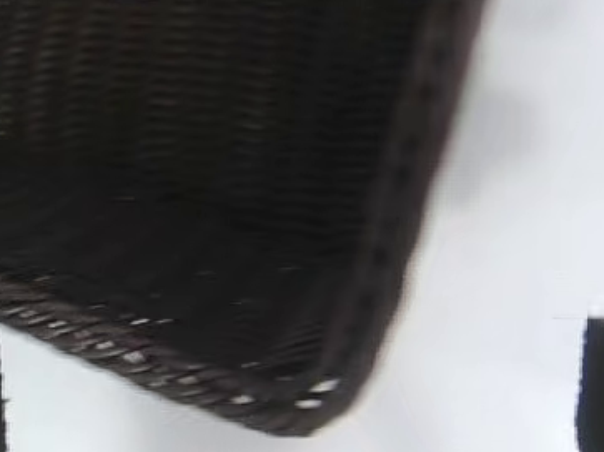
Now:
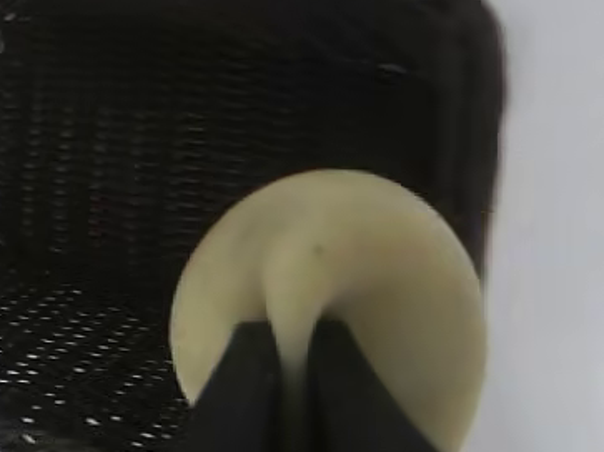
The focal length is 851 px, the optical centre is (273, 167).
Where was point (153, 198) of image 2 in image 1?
[138, 87]
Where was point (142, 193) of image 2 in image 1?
[127, 81]
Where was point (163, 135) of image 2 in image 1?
[154, 22]
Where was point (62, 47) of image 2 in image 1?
out of view
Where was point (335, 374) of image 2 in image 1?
on the gripper
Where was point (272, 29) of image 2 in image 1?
out of view
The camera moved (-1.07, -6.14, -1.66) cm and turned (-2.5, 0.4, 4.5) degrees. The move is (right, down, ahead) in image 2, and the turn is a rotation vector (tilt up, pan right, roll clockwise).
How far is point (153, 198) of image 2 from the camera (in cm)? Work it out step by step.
In image 1: (138, 87)
Lens distortion: small
Corrected for the turn = (138, 87) rotated by (2.5, -0.4, -4.5) degrees = (124, 60)
Disparity in y = 60 − 198 = -138 px
Pixels from centre = 60 − 167 = -107 px
Depth = (focal length × move down − pixels from centre × move ahead) / disparity = (851 × (-6.14) − (-107) × (-1.66)) / (-138) = (-5225.14 − 177.62) / (-138) = -5402.76 / (-138) = 39.2 cm
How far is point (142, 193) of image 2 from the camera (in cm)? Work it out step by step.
In image 1: (127, 81)
Lens distortion: small
Corrected for the turn = (127, 81) rotated by (2.5, -0.4, -4.5) degrees = (112, 55)
Disparity in y = 55 − 193 = -138 px
Pixels from centre = 55 − 167 = -112 px
Depth = (focal length × move down − pixels from centre × move ahead) / disparity = (851 × (-6.14) − (-112) × (-1.66)) / (-138) = (-5225.14 − 185.92) / (-138) = -5411.06 / (-138) = 39.2 cm
